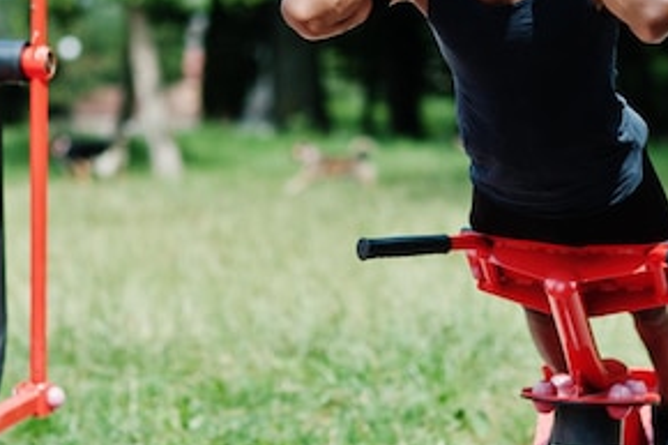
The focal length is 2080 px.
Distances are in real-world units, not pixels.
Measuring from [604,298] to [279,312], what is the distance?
18.8ft

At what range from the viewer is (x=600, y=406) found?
485 cm

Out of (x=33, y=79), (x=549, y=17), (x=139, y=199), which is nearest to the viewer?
(x=549, y=17)

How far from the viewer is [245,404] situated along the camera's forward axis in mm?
8772

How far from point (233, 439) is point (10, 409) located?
2373 millimetres

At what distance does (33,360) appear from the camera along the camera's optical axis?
598cm

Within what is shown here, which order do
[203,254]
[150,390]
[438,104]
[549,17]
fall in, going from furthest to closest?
[438,104]
[203,254]
[150,390]
[549,17]

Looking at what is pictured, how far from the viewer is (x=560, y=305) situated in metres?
4.71

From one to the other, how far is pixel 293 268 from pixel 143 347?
295cm

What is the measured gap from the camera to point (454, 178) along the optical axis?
24350 mm

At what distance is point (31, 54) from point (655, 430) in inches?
78.1

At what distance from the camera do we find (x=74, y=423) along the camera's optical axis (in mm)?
8388

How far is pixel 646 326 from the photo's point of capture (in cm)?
514

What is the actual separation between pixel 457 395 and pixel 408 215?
921 cm

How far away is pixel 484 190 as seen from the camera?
4.87m

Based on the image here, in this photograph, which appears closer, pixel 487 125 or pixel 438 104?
pixel 487 125

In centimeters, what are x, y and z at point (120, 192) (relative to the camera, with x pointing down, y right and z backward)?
(-32, -230, -2243)

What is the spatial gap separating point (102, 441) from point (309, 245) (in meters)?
6.36

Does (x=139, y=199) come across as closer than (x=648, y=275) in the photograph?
No

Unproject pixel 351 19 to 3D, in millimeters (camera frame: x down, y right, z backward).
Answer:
(-435, 37, -4454)

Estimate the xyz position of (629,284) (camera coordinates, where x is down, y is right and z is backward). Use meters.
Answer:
(0.15, 0.70, -4.91)

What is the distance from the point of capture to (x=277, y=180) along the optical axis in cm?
2563

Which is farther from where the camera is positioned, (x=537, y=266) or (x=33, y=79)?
(x=33, y=79)
